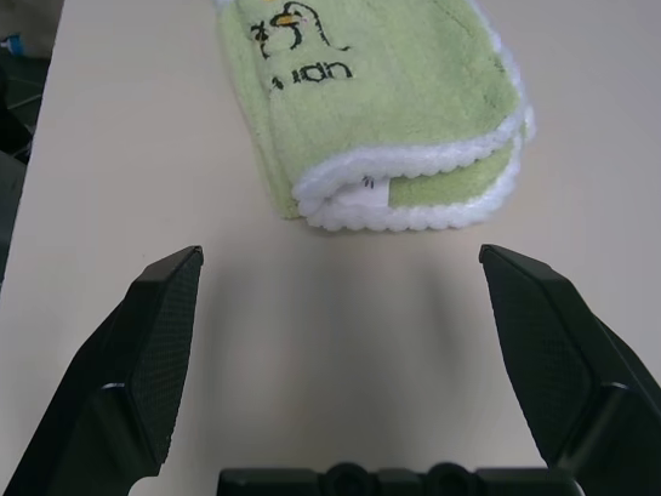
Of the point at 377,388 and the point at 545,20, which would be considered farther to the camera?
the point at 545,20

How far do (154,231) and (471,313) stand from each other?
128 mm

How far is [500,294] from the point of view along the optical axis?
0.12m

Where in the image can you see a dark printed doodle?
(273, 30)

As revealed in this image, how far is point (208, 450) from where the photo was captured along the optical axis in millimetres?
154

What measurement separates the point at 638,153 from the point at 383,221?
13.8 centimetres

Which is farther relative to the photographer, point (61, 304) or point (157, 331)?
point (61, 304)

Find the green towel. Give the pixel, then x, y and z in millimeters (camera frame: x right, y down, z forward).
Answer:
(365,89), at (14, -64, 191)

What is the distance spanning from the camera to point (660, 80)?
0.26 m

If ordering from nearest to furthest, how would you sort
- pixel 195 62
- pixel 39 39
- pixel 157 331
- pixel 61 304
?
pixel 157 331 → pixel 61 304 → pixel 195 62 → pixel 39 39

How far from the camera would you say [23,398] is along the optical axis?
15.0 cm

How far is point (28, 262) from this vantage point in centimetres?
17.0

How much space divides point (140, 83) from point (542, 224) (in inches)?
7.67

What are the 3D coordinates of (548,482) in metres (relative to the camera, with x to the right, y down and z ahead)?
(0.028, 0.030, 0.064)

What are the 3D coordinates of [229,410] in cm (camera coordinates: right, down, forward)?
(-3.4, 5.4, 16.0)

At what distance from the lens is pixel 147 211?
188mm

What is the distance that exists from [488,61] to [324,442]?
0.17 m

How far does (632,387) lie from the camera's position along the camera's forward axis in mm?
77

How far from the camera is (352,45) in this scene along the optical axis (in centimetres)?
20.1
